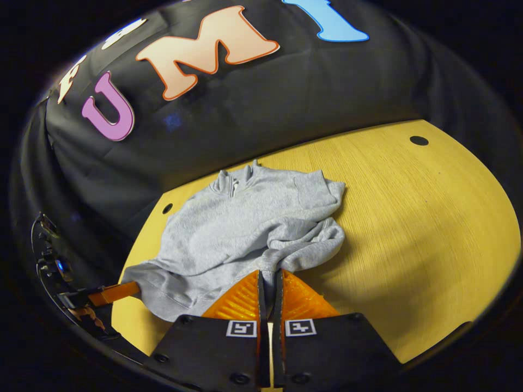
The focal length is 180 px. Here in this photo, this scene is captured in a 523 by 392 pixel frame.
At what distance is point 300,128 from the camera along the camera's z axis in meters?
0.477

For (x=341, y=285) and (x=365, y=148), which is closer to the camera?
(x=341, y=285)

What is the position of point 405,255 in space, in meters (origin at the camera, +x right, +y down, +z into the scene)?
(0.203, 0.095, 0.169)

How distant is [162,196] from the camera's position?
730 millimetres

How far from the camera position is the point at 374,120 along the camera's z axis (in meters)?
0.414

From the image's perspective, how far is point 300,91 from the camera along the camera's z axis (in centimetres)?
39.1

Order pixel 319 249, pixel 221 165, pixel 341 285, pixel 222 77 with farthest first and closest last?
pixel 221 165 → pixel 222 77 → pixel 341 285 → pixel 319 249

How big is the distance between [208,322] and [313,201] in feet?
0.855

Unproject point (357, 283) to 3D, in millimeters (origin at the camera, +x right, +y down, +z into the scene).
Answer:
(127, 133, 181)

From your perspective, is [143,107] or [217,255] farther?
[143,107]

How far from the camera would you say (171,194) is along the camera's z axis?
698 millimetres

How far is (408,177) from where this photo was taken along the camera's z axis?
25.6 cm

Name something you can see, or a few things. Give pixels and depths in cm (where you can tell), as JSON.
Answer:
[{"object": "sweatshirt", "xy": [243, 229], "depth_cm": 31.0}, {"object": "tabletop", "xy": [439, 218]}]

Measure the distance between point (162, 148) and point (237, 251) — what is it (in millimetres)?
519

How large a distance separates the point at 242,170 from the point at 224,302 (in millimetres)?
495

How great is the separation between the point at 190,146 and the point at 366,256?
604mm

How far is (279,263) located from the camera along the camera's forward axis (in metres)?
0.146

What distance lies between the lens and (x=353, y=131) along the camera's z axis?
463mm
